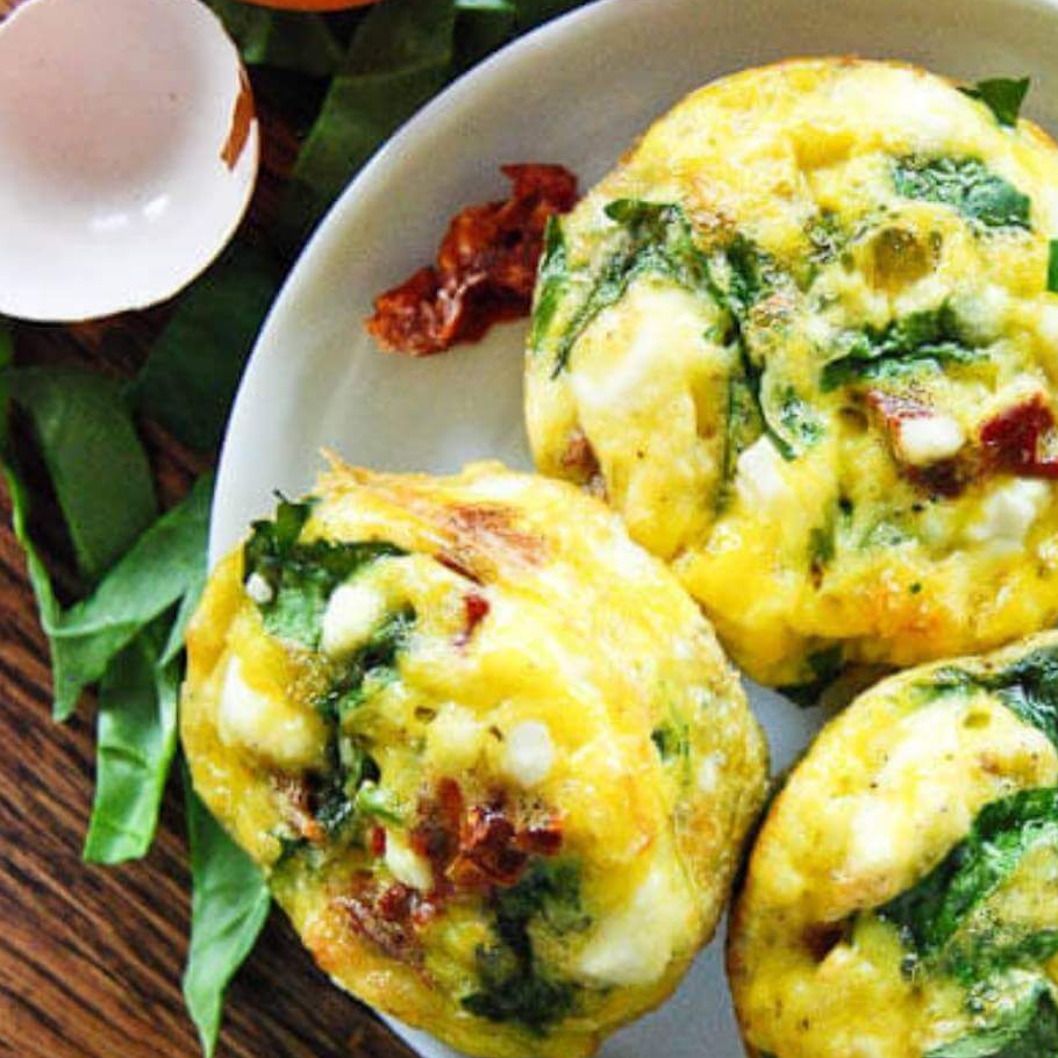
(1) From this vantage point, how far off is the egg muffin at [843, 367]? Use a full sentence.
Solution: In camera coordinates, the egg muffin at [843, 367] has a depth of 36.6cm.
